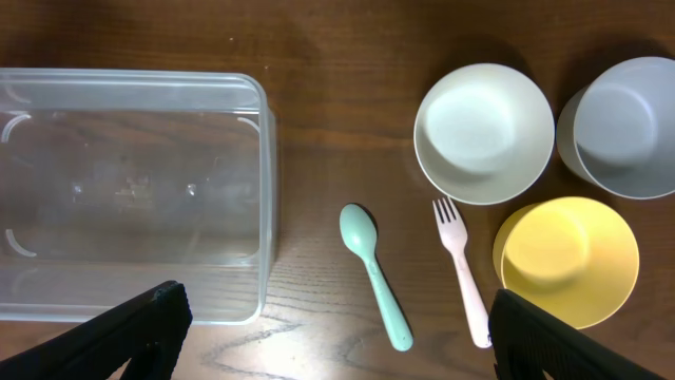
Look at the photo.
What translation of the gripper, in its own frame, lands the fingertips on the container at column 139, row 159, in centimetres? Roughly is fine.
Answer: left: 20, then down: 5, then forward: 25
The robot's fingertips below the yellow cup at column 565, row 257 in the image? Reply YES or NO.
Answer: YES
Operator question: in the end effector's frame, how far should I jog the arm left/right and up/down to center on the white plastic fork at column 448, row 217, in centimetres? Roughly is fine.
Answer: right: 11, then down: 9
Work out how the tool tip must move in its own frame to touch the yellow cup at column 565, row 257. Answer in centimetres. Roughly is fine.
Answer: right: 23, then down: 13, then forward: 21
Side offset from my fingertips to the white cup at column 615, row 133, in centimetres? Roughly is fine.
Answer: right: 27
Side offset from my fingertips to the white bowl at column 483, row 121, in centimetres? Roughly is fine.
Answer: right: 14
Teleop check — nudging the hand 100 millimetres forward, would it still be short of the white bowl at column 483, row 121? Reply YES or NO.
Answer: YES
